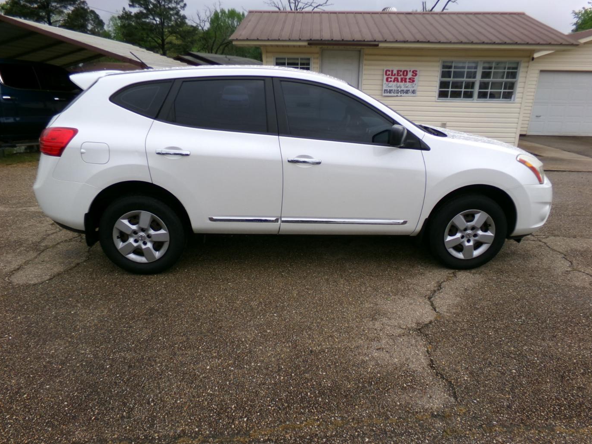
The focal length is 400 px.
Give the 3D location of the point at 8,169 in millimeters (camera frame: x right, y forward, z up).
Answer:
(-6077, 8520, 1121)

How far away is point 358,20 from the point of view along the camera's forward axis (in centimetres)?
1157

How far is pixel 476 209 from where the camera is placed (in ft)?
12.0

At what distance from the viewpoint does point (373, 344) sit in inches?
108

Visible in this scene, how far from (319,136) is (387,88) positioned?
8.20m

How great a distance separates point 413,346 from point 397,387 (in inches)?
17.9

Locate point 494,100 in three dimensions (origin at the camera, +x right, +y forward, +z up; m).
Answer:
(5.41, 10.80, 3.29)

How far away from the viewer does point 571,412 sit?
7.08ft

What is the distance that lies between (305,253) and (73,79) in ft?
9.20

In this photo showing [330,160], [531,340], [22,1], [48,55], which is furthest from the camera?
[22,1]

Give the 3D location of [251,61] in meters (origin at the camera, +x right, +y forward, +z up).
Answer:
(-1.96, 17.73, 7.11)

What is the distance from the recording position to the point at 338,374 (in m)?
2.45

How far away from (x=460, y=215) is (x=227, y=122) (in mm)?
2256

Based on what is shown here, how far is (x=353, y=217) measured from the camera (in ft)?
11.8

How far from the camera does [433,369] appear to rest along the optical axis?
2.50 m

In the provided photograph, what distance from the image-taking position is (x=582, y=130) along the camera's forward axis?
16139 millimetres

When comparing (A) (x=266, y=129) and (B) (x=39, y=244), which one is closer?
(A) (x=266, y=129)

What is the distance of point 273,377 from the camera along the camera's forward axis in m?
2.42

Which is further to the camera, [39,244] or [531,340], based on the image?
[39,244]

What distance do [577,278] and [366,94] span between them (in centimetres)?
263

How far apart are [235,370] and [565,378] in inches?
79.5

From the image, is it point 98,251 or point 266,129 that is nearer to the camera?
point 266,129

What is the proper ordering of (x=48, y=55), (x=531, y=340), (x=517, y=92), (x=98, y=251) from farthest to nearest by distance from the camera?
(x=48, y=55)
(x=517, y=92)
(x=98, y=251)
(x=531, y=340)
